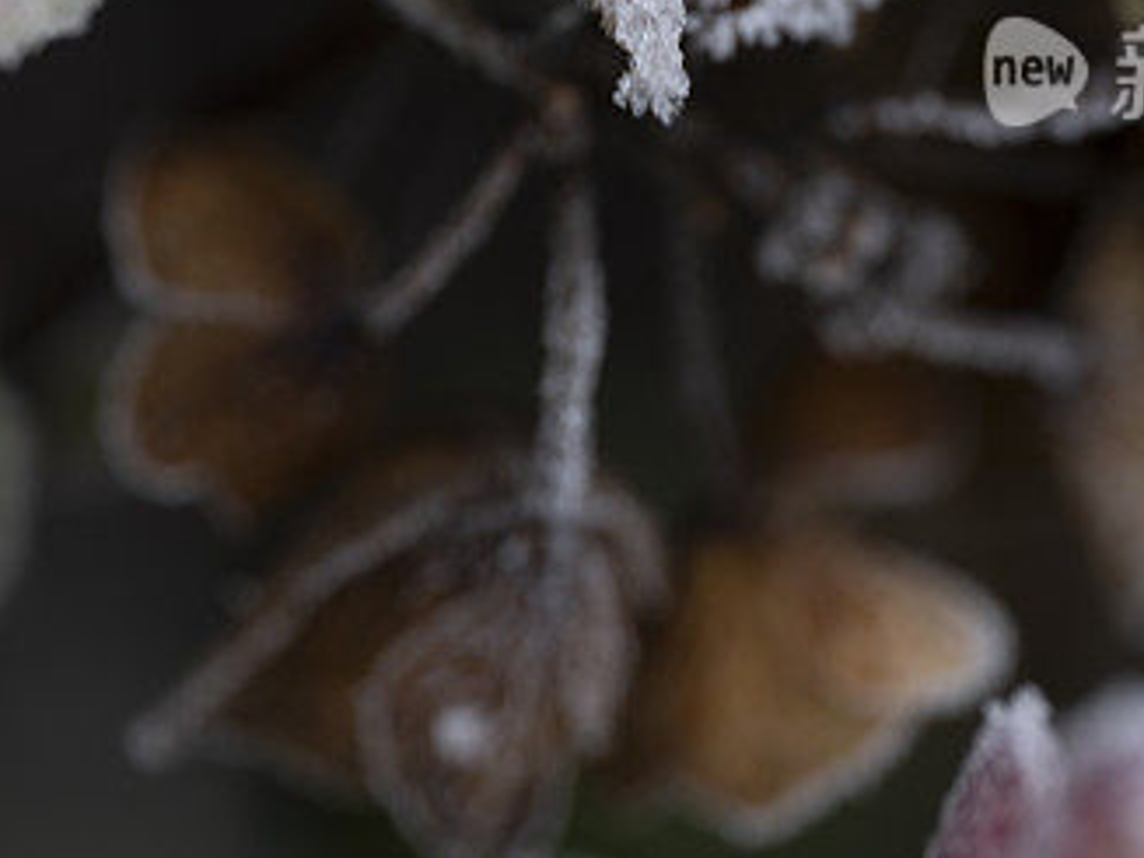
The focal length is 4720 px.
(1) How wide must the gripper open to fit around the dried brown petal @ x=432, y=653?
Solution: 1.6 centimeters
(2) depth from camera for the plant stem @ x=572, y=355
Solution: 17.8 centimeters
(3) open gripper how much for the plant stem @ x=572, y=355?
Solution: 0.2 centimeters
